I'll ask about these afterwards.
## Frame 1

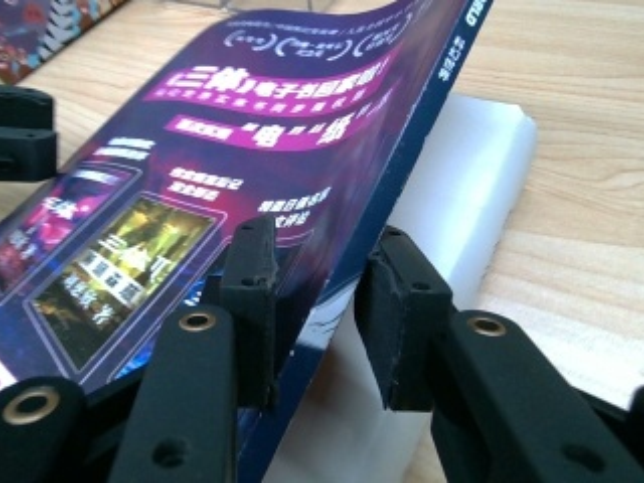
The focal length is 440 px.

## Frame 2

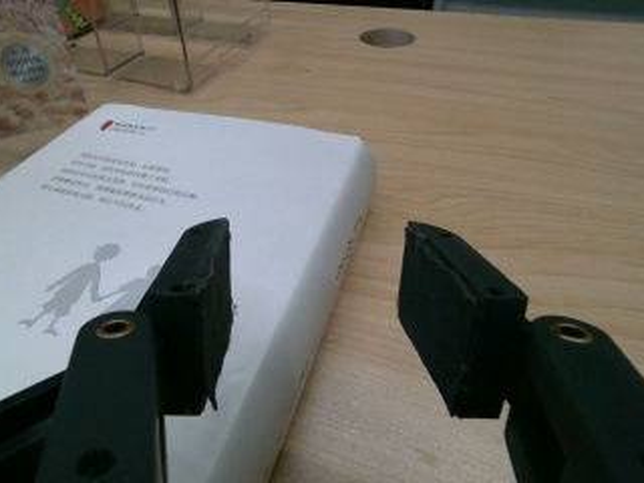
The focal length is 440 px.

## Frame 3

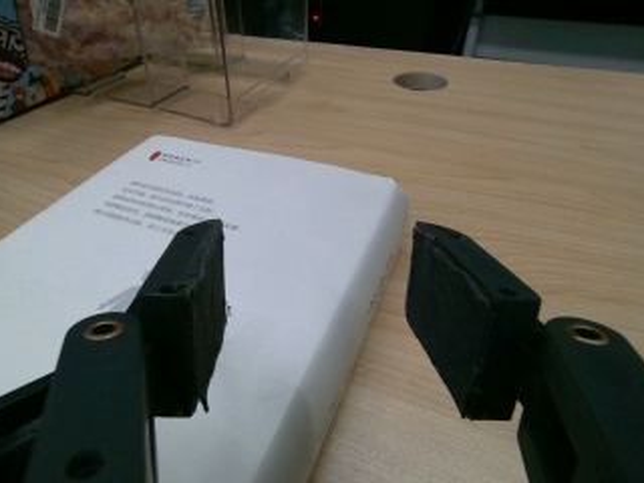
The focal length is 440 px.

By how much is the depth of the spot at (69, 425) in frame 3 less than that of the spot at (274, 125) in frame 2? 16.1 centimeters
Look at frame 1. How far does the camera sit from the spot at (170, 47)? roughly 31.2 centimeters
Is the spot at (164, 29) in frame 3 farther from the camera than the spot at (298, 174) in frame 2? yes
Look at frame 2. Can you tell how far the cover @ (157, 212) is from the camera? roughly 16.3 centimeters
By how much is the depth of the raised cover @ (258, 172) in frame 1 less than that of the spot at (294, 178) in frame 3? 5.3 centimeters
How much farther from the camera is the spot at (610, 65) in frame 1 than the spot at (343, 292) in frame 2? 4.6 centimeters
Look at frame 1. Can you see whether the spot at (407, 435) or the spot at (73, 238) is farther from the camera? the spot at (73, 238)
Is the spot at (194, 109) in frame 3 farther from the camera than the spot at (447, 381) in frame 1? yes
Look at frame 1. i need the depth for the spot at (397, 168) roughly 8.8 centimeters
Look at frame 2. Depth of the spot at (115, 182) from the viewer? roughly 17.6 centimeters
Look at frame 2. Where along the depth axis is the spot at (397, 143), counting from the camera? roughly 27.1 centimeters
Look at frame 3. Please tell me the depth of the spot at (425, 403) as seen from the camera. roughly 16.7 centimeters
